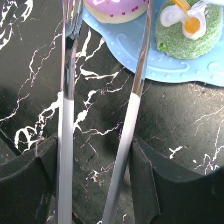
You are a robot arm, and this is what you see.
fingertip approach distance the green cake located at x=188, y=25 (millimetres): 62
the green cake located at x=188, y=25 lateral offset from jaws (millimetres; count right as positive): +70
